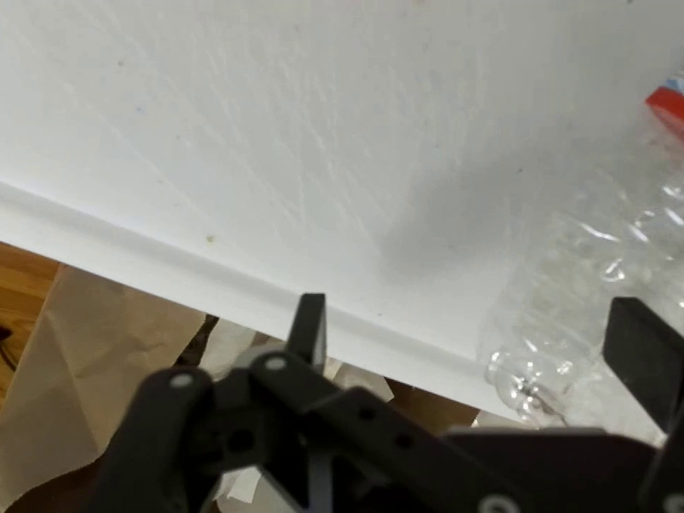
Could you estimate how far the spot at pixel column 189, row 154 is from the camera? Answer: ~6.4 in
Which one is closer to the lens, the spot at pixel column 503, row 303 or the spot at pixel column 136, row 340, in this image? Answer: the spot at pixel column 503, row 303
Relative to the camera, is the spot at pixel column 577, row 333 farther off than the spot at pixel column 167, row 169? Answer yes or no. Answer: yes
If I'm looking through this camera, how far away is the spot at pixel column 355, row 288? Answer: ~7.4 in
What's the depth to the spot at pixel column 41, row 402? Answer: ~14.4 in
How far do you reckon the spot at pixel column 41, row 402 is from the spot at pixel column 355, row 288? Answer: ~11.4 in
